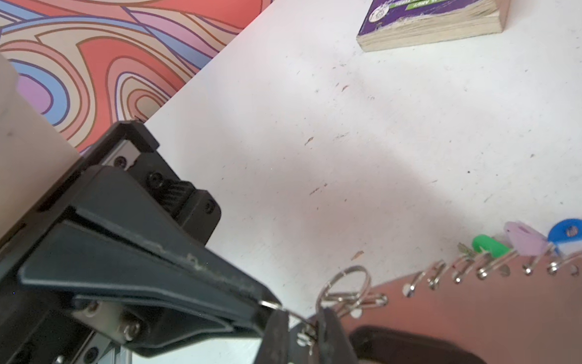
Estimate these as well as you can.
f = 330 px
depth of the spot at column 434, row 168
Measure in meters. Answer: 0.23 meters.
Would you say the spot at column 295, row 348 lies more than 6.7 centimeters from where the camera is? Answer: Yes.
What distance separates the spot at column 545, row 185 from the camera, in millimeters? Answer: 190 millimeters.
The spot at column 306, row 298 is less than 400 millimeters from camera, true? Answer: Yes.
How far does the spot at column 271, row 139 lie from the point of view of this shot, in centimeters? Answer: 36 centimeters.
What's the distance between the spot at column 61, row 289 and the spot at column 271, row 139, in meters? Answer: 0.26 meters.
